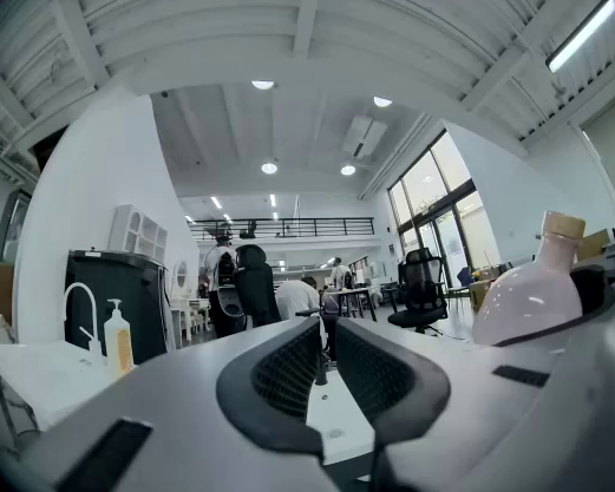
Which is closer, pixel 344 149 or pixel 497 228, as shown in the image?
pixel 497 228

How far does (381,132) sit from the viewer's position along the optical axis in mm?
4720

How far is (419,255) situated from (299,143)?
5.867 metres

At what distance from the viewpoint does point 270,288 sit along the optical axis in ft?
4.340

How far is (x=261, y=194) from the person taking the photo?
6861 millimetres

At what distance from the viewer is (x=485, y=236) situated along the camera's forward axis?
295.5 cm

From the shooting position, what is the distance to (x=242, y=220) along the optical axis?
697.1 centimetres

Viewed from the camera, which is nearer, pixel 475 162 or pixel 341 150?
pixel 475 162

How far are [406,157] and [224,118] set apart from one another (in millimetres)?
6231

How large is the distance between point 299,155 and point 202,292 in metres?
5.670

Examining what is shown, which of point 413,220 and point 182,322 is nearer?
point 182,322

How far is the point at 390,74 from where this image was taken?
3.657 ft

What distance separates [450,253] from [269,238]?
5974mm

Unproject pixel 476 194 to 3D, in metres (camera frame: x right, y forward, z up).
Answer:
(4.085, 3.099, 1.217)

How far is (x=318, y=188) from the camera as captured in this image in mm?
7280

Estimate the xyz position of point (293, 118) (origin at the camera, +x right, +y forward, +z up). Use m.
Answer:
(-0.557, 4.957, 4.080)

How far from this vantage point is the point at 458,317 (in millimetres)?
2330
